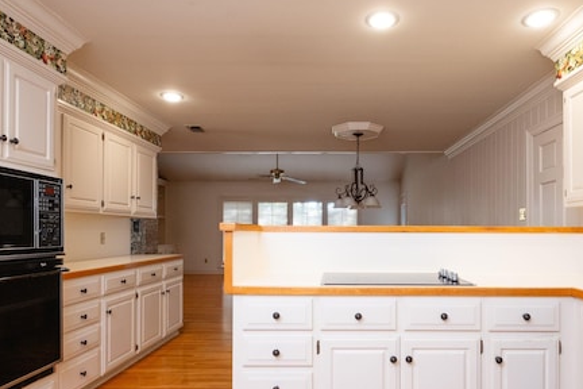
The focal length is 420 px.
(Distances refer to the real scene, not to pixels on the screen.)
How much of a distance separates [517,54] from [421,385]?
7.45ft

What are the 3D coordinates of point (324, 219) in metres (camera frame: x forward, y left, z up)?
(10.86, -0.89, -0.68)

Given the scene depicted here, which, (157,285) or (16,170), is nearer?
(16,170)

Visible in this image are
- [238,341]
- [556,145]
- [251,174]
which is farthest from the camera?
[251,174]

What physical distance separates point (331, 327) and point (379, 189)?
9496 millimetres

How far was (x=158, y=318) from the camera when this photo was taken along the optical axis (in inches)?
152

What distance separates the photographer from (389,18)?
2374 mm

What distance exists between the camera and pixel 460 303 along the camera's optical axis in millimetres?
1773

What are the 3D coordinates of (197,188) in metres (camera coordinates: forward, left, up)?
(11.16, 2.39, 0.12)

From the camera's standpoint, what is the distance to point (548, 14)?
7.36ft

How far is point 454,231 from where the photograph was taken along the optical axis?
231cm

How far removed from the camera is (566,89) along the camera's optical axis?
2400 millimetres

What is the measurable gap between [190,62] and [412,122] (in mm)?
2484

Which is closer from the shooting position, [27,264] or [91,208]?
[27,264]

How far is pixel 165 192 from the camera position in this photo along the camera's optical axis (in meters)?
11.0

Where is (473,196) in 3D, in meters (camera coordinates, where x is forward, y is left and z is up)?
(4.96, -2.25, -0.03)

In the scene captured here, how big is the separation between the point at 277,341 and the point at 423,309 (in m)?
0.67

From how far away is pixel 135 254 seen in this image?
14.6 feet

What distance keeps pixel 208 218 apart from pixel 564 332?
32.4ft

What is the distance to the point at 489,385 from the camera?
5.68ft

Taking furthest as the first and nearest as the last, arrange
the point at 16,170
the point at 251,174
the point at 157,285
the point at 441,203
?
the point at 251,174 → the point at 441,203 → the point at 157,285 → the point at 16,170

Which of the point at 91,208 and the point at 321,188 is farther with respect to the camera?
the point at 321,188

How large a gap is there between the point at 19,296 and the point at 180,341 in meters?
2.23
